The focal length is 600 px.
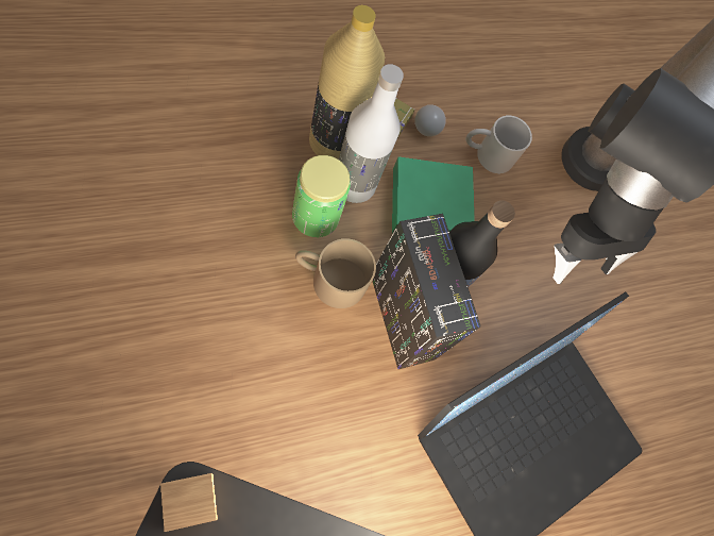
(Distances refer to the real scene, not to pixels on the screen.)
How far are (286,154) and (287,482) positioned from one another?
53.5 cm

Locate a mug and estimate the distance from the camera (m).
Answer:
(494,150), 1.059 m

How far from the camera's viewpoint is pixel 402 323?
88.2 cm

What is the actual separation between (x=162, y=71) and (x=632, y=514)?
107.7 cm

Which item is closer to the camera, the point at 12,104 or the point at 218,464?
the point at 218,464

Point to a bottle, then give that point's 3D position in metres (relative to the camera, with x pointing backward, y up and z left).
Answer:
(372, 136), at (-0.859, 0.188, -0.023)

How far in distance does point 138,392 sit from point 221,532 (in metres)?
0.34

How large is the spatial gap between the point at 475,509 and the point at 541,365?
256 mm

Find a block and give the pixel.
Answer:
(188,502)

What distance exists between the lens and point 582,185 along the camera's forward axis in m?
1.13

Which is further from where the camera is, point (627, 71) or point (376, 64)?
point (627, 71)

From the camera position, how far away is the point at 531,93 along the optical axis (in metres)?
1.19

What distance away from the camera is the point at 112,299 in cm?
92.1

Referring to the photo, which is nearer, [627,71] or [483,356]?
[483,356]

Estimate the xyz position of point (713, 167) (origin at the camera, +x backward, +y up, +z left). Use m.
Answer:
(-0.571, 0.100, -0.353)

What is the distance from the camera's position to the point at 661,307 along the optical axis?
1.07 metres

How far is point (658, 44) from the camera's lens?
1305 mm

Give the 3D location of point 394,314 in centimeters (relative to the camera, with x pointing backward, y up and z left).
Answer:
(-90.9, -7.0, -5.8)

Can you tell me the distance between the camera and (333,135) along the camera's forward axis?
3.231ft

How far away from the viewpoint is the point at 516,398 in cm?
95.5
